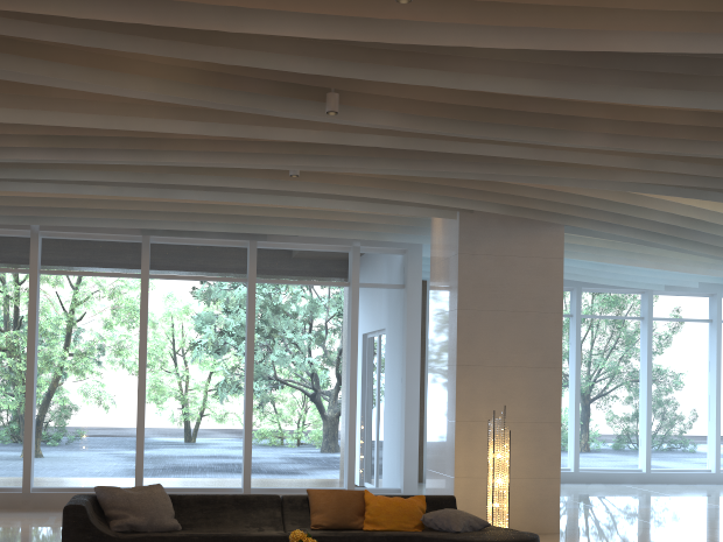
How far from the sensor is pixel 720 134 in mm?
8195

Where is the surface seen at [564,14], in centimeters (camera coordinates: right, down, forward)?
(112, -140, 581)

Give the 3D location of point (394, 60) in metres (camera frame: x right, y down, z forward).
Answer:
(0.21, -1.30, 6.53)

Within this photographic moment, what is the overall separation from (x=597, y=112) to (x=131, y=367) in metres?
7.68

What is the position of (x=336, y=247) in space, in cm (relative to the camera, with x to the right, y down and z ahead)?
(-34, -31, 1400)

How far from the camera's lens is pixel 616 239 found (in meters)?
12.9

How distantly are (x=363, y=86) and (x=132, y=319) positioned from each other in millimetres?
7039

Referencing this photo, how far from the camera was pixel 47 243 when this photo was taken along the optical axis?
1338 cm

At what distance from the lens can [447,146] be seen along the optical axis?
8.41 meters

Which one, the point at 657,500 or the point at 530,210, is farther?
the point at 657,500

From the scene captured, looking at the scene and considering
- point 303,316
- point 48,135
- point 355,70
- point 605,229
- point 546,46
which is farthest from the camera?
point 303,316

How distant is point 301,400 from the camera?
13.8 metres

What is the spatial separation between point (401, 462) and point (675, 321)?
7.59 meters

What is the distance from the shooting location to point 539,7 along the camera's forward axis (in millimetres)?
5797

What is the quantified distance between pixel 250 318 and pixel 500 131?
6389 millimetres

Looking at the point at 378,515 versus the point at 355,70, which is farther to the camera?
the point at 378,515

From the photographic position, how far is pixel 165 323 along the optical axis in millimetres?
13545

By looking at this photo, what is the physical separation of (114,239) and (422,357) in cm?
641

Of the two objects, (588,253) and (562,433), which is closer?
(588,253)

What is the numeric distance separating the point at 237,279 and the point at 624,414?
853 cm

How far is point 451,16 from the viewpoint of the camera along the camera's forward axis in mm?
5755

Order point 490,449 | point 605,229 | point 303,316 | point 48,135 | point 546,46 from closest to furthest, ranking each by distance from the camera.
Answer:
point 546,46
point 48,135
point 490,449
point 605,229
point 303,316

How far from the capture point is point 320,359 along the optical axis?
13.9 meters
